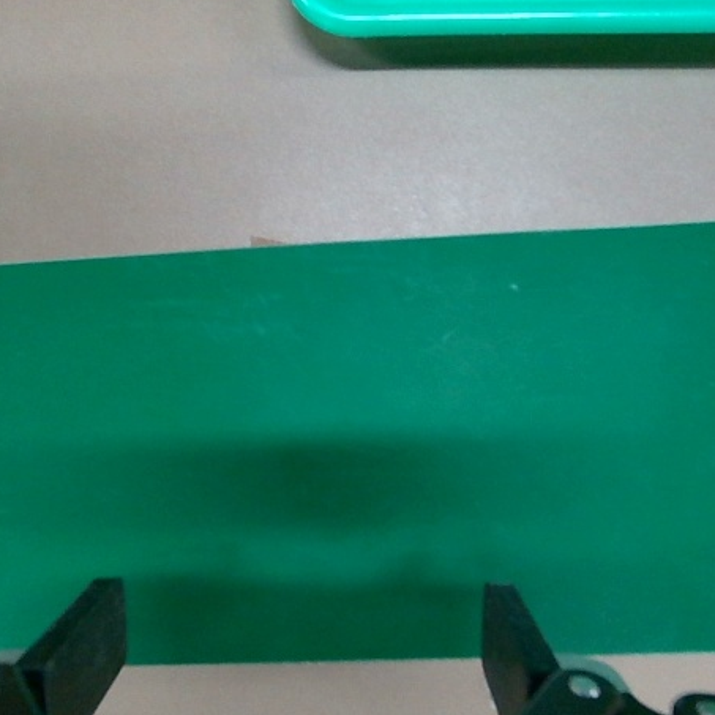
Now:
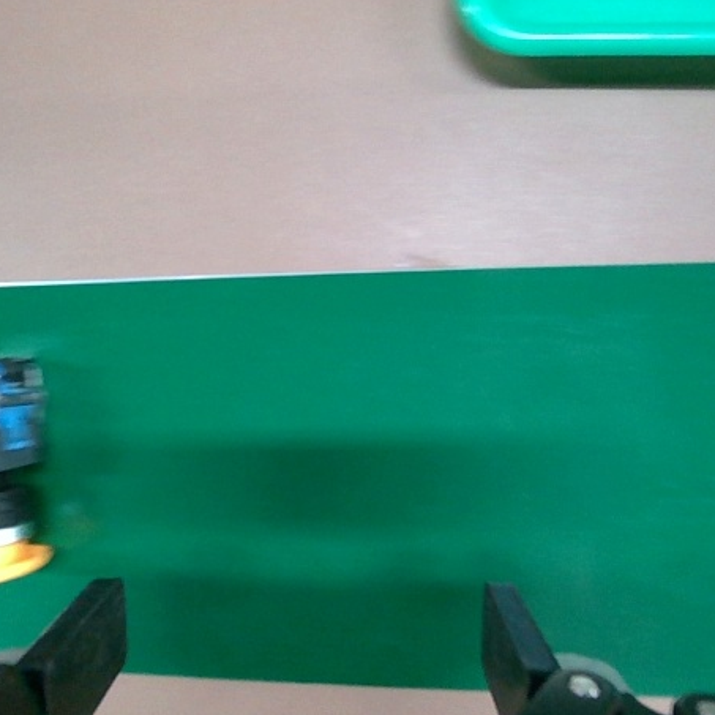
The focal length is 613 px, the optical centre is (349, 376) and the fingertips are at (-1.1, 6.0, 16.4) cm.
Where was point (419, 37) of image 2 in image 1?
[254, 21]
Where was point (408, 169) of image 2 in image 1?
[251, 152]
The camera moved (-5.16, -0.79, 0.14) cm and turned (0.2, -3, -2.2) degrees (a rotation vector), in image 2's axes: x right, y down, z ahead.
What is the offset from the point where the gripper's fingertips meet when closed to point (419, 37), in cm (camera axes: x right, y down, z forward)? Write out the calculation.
Same point in image 1: (254, 21)
Lens distortion: small
Without the rotation = (254, 21) rotated by (-0.2, 3, 2.2) degrees = (300, 23)
Parallax in x = 300 - 419 = -119 px
Pixels from centre = 300 - 349 = -49 px
Depth = (focal length * move right - pixels from centre * move ahead) / parallax = (613 * (-5.16) - (-49) * 0.14) / (-119) = (-3163.08 - (-6.86)) / (-119) = -3156.22 / (-119) = 26.5 cm
Right of the camera = (x - centre x) * depth / focal length = (419 - 349) * 26.5 / 613 = 3.0 cm
Down from the camera = (y - centre y) * depth / focal length = (37 - 376) * 26.5 / 613 = -14.7 cm
Offset = (right, down, depth) - fingertips = (3.0, -14.7, 26.5) - (-1.1, 6.0, 16.4) = (4.1, -20.7, 10.1) cm
Would the fingertips close on that exact spot? no
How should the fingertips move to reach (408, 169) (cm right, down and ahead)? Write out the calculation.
Same point in image 1: (251, 152)
Lens distortion: small
Without the rotation = (251, 152) rotated by (-0.2, 3, 2.2) degrees = (292, 153)
Parallax in x = 292 - 408 = -116 px
Pixels from centre = 292 - 349 = -57 px
Depth = (focal length * move right - pixels from centre * move ahead) / parallax = (613 * (-5.16) - (-57) * 0.14) / (-116) = (-3163.08 - (-7.98)) / (-116) = -3155.1 / (-116) = 27.2 cm
Right of the camera = (x - centre x) * depth / focal length = (408 - 349) * 27.2 / 613 = 2.6 cm
Down from the camera = (y - centre y) * depth / focal length = (169 - 376) * 27.2 / 613 = -9.2 cm
Offset = (right, down, depth) - fingertips = (2.6, -9.2, 27.2) - (-1.1, 6.0, 16.4) = (3.7, -15.2, 10.8) cm
Would the fingertips close on that exact spot? no
